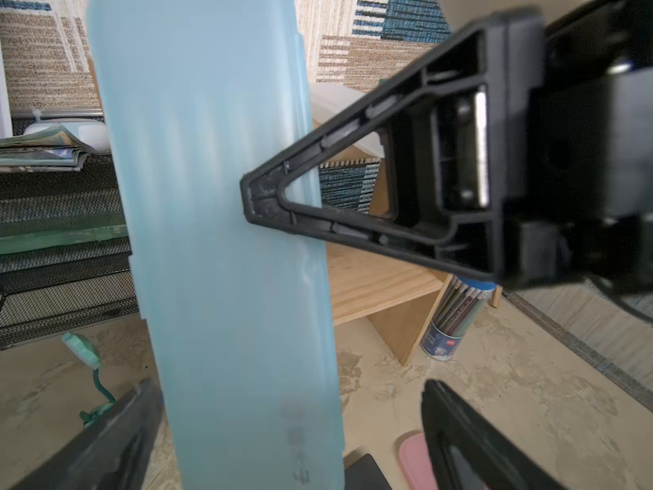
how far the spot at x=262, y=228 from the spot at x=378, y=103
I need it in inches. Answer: Approximately 2 inches
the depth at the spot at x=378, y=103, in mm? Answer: Approximately 83 millimeters
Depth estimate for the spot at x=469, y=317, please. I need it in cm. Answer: Approximately 52 centimeters
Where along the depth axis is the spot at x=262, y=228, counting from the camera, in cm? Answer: Approximately 10 centimeters
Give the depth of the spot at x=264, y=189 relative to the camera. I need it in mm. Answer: Approximately 91 millimeters
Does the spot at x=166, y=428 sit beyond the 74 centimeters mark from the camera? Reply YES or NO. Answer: NO
